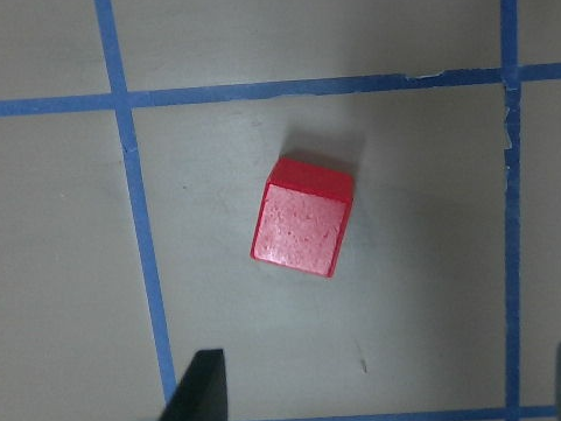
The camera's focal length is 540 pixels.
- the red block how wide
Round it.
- 5 cm
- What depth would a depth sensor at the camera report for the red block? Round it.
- 30 cm
